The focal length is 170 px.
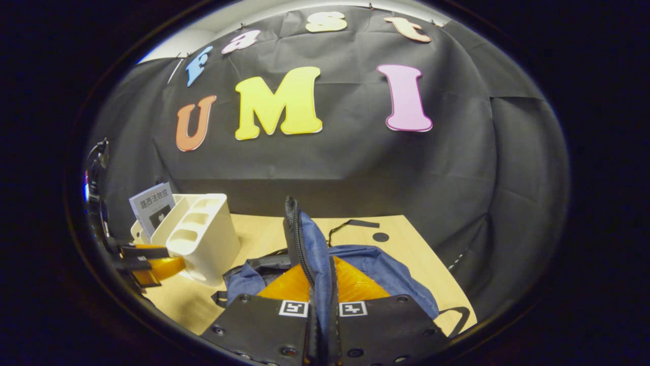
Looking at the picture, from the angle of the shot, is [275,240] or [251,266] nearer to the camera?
[251,266]

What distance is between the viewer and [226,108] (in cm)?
52.3

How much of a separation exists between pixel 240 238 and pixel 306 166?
357mm

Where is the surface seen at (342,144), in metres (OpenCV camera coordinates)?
(0.065, -0.195, 0.507)

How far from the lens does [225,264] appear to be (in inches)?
13.26

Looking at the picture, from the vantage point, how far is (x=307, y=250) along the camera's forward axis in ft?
0.408

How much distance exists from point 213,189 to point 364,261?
0.699 m

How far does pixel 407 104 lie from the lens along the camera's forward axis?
39.8 centimetres

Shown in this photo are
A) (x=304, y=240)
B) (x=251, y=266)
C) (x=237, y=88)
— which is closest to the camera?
(x=304, y=240)

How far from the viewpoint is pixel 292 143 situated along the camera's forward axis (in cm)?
53.7

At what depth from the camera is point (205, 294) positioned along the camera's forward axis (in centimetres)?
25.1

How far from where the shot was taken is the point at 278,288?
0.090m

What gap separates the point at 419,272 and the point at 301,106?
2.192 ft

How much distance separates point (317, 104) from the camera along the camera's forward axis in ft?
1.568

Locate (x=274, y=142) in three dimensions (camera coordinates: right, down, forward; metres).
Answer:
(-0.168, -0.227, 0.546)

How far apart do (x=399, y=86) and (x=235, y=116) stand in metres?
0.621

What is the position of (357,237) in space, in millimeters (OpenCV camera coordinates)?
(115, 140, 509)

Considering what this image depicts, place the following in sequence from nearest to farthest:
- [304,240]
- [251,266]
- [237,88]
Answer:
[304,240] → [251,266] → [237,88]

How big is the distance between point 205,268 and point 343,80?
0.724m

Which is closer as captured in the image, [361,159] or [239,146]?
[361,159]

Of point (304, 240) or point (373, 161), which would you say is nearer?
point (304, 240)

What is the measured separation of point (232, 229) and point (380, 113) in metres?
0.592

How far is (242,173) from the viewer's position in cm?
59.9
